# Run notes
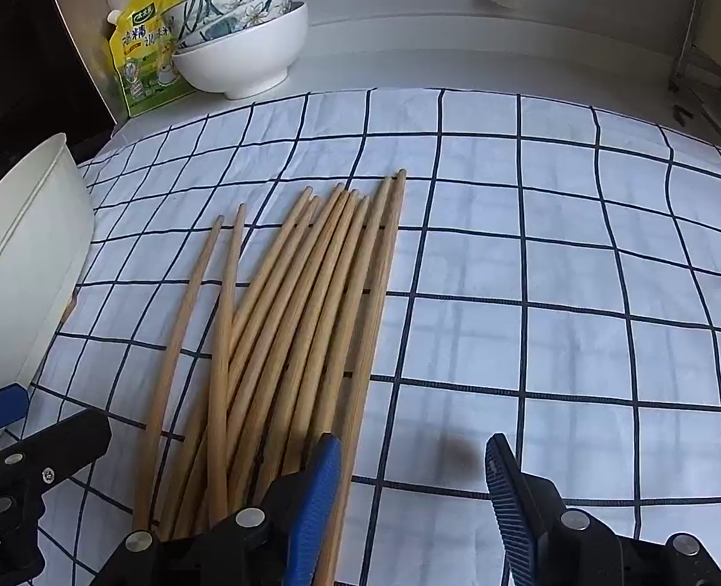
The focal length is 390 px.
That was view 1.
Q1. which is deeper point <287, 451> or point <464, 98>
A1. Point <464, 98>

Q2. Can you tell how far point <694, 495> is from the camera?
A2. 3 inches

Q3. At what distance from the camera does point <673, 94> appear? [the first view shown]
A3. 10 inches

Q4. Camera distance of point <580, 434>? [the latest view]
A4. 4 inches

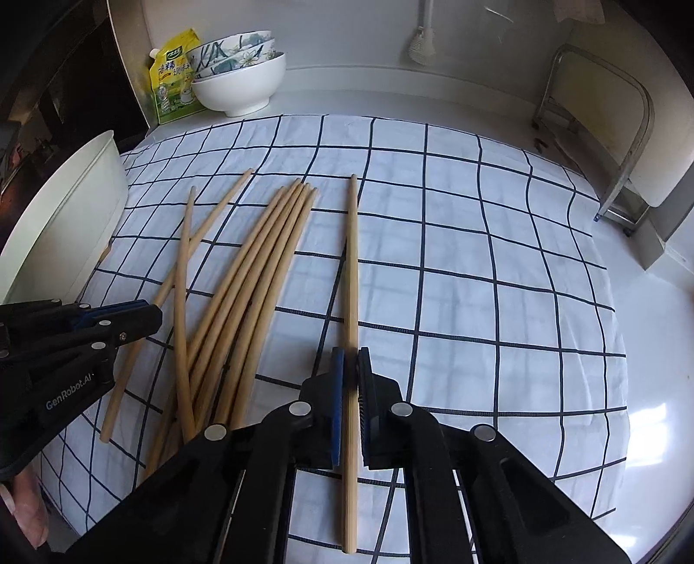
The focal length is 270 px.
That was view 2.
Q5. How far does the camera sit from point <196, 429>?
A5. 4 inches

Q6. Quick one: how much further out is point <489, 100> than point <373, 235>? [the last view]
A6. 4 inches

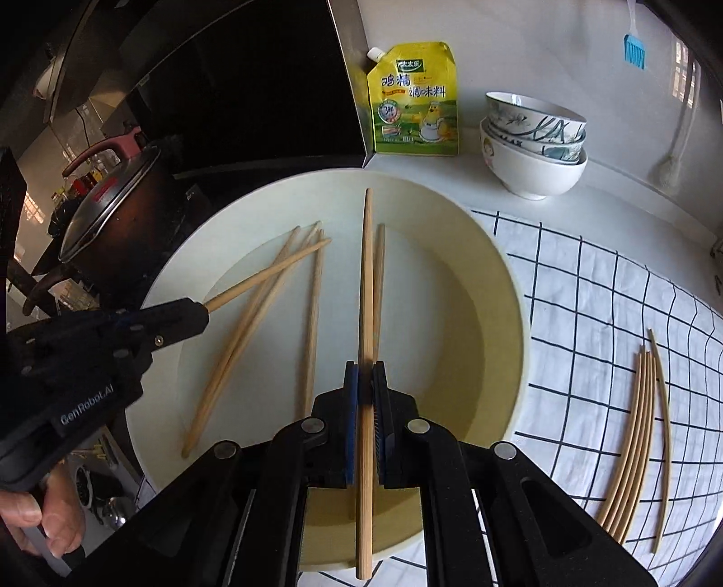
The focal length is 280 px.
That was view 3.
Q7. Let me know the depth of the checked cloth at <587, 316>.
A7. 8 inches

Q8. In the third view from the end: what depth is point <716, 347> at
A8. 5 inches

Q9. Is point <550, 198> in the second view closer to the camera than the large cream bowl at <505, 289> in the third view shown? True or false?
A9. False

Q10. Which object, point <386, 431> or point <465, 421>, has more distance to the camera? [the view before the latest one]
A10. Point <465, 421>

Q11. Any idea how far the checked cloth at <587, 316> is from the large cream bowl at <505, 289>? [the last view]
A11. 5 inches

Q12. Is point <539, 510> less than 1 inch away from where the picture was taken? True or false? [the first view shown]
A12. False

